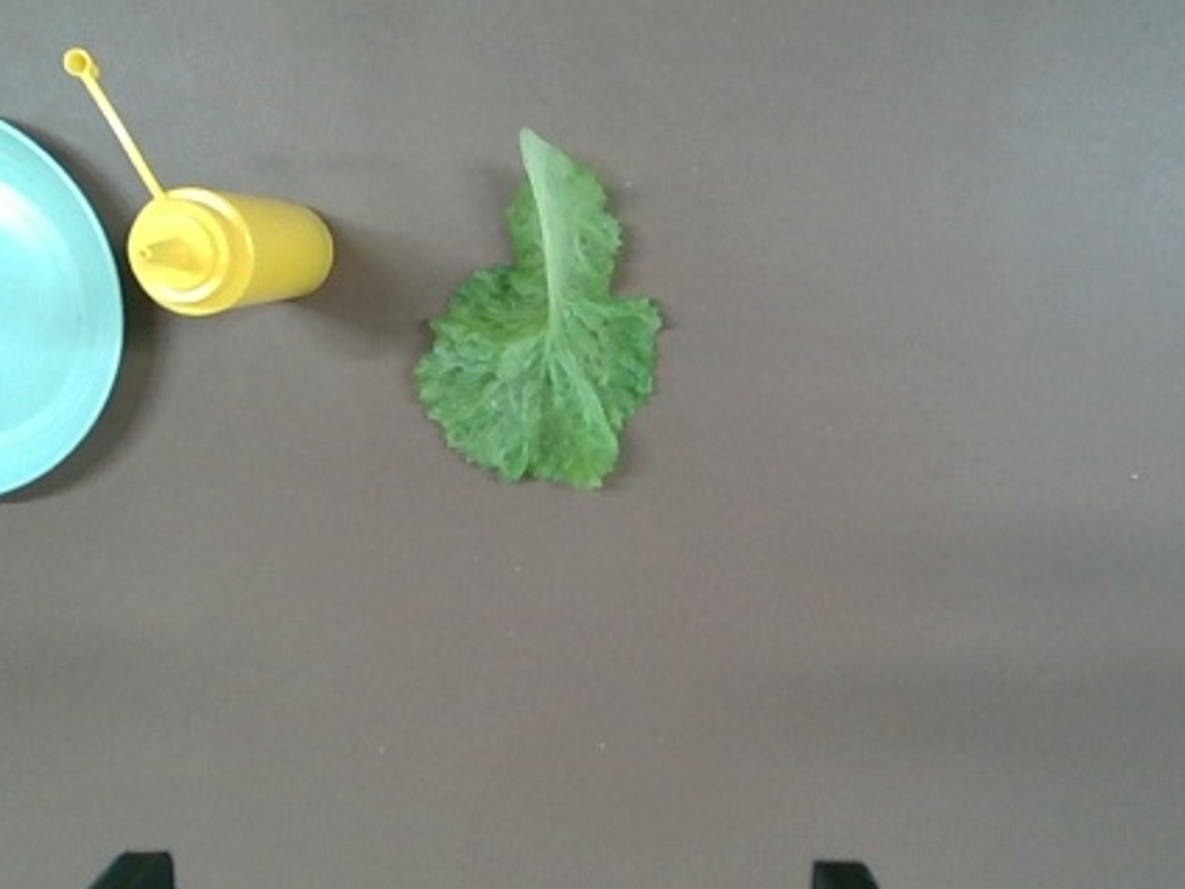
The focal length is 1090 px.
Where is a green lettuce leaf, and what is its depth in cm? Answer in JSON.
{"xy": [540, 367], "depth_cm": 53.6}
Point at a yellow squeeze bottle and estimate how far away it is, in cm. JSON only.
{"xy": [211, 250], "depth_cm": 39.8}
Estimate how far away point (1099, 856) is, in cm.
60.4
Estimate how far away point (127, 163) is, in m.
0.537
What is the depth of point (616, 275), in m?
0.543
